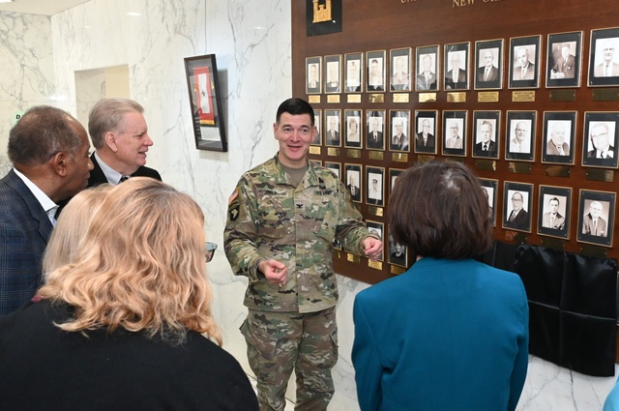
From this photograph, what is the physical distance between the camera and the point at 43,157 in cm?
189

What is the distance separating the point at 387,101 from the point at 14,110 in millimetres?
5689

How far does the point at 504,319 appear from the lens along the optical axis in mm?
1417

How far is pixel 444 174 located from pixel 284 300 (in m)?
1.55

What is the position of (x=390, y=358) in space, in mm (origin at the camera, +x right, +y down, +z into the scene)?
(199, 374, 1425)

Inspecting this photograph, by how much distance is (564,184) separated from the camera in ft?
7.08

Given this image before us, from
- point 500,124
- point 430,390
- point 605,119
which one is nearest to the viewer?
point 430,390

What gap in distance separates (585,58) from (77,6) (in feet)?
18.5

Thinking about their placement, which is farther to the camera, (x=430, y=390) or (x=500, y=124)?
(x=500, y=124)

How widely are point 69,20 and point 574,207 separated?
6037mm

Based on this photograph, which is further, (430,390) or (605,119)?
(605,119)

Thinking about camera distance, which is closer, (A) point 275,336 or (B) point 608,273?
(B) point 608,273

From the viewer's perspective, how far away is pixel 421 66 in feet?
8.91

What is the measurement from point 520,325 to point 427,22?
167 cm

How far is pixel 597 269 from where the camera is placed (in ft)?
6.70

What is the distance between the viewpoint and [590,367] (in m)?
2.08

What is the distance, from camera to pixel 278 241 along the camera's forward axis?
287 cm

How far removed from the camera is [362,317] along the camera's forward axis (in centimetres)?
144

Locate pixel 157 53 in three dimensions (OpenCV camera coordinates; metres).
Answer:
(-1.24, -1.24, 5.05)

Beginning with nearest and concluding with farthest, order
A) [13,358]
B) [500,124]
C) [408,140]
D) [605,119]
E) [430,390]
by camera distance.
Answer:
[13,358], [430,390], [605,119], [500,124], [408,140]

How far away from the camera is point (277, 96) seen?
373 cm

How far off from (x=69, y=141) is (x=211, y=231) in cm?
271

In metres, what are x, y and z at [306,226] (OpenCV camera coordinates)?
(-0.01, 0.10, 2.87)
